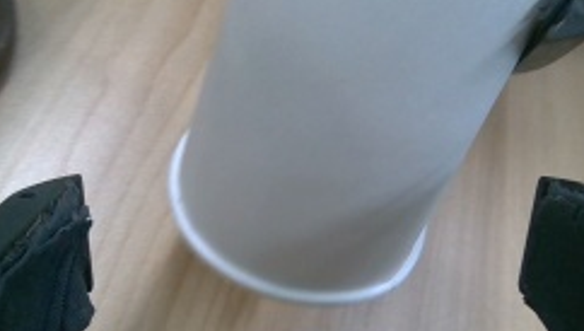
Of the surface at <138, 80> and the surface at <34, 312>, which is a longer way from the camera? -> The surface at <138, 80>
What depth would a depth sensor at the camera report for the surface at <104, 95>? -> 0.189 m
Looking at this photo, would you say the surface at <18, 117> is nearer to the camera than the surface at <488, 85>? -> No
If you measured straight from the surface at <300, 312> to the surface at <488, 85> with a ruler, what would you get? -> 0.103 m
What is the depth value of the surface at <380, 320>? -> 0.184 m
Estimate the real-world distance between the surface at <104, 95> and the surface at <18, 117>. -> 0.031 m
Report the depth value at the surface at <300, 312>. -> 0.174 m
